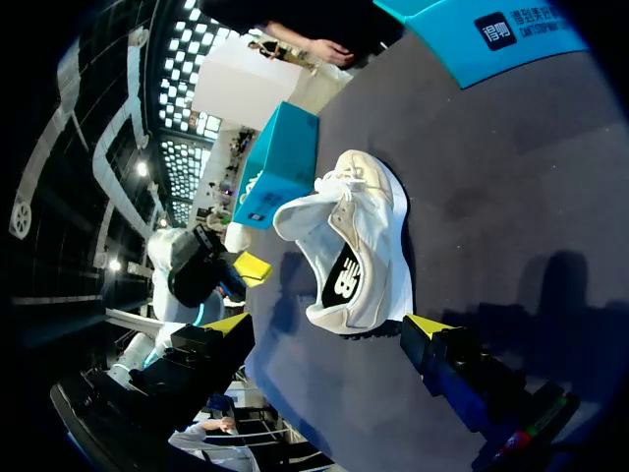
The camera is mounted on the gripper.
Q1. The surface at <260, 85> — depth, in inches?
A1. The surface at <260, 85> sits about 158.8 inches away.

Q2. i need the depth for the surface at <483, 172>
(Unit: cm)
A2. 18.2 centimeters from the camera.

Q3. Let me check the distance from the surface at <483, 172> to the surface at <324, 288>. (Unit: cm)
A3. Just about 24.2 centimeters.

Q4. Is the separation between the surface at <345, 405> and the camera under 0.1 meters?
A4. Nope.

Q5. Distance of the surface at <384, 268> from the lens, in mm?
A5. Somewhere near 219 millimeters.

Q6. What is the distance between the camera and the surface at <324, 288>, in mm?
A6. The surface at <324, 288> sits about 253 millimeters away.

